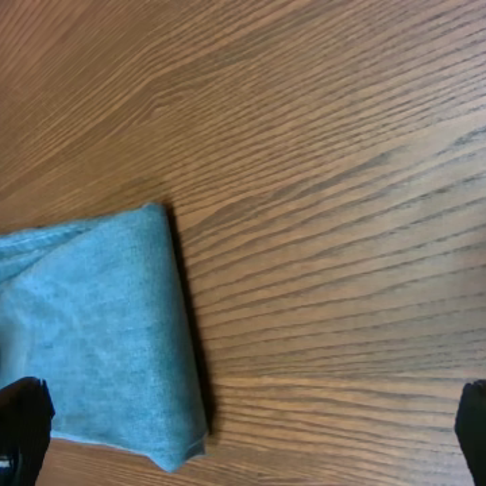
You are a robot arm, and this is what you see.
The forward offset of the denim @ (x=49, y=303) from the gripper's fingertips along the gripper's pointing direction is 27 cm.
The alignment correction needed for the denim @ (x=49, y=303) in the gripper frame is 19 cm left and 15 cm down.
